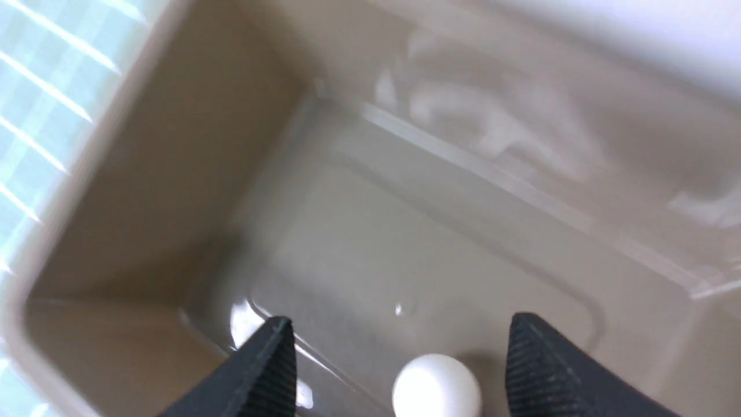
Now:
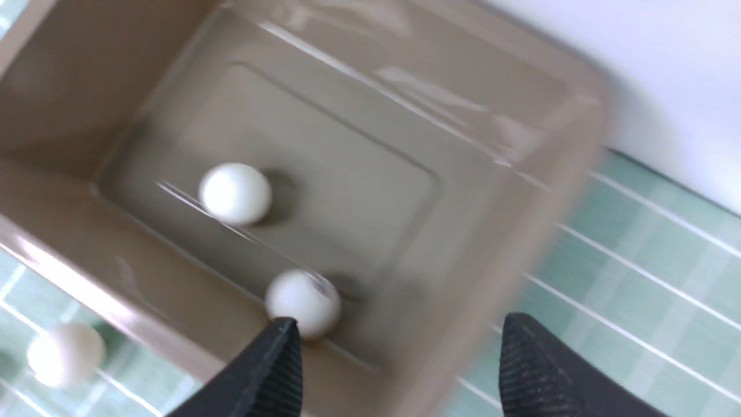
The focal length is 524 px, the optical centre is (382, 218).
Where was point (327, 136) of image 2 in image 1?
[447, 248]
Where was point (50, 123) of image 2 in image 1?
[126, 255]
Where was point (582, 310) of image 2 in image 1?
out of view
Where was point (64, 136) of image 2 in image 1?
[144, 266]
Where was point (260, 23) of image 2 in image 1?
[365, 111]
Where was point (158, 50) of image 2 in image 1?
[249, 156]
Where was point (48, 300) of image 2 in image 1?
out of view
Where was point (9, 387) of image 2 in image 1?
out of view
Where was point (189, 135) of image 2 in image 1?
[284, 249]
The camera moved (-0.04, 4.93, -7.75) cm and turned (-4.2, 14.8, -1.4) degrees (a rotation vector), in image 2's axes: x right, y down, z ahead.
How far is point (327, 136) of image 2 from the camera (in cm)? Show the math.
In image 1: (447, 248)
Lens distortion: small
Without the rotation = (447, 248) rotated by (4.2, -14.8, 1.4) degrees = (311, 209)
Parallax in y = 209 - 136 = 73 px
Pixels from centre = 209 - 218 = -9 px
Depth = (focal length × move down - pixels from centre × move ahead) / parallax = (524 × 4.93 - (-9) × (-7.75)) / 73 = (2583.32 - 69.75) / 73 = 2513.57 / 73 = 34.4 cm
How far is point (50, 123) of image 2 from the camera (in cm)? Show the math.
In image 1: (126, 255)
Lens distortion: small
Without the rotation = (126, 255) rotated by (4.2, -14.8, 1.4) degrees = (-71, 210)
Parallax in x = -71 - 50 = -121 px
Pixels from centre = -71 - 382 = -453 px
Depth = (focal length × move right - pixels from centre × move ahead) / parallax = (524 × (-0.04) - (-453) × (-7.75)) / (-121) = (-20.96 - 3510.75) / (-121) = -3531.71 / (-121) = 29.2 cm
